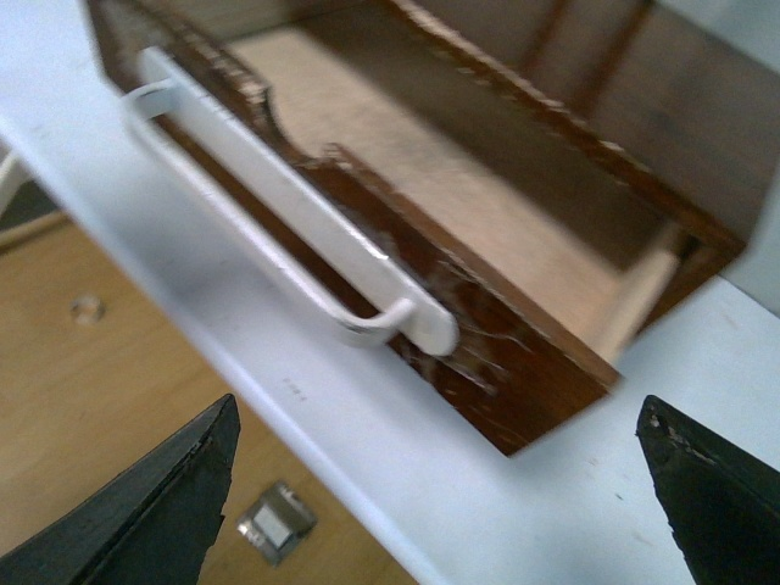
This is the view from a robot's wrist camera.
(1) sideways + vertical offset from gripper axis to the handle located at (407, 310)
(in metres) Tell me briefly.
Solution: Move the gripper 0.001 metres left and 0.033 metres down.
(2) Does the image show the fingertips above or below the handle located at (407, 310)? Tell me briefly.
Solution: In the image, the fingertips are below the handle located at (407, 310).
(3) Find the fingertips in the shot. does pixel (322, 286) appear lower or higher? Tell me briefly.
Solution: Pixel (322, 286) is higher in the shot.
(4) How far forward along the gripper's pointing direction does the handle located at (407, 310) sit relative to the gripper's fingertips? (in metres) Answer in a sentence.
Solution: In the pointing direction, the distance still to close between the jaws and the handle located at (407, 310) is 0.093 metres.
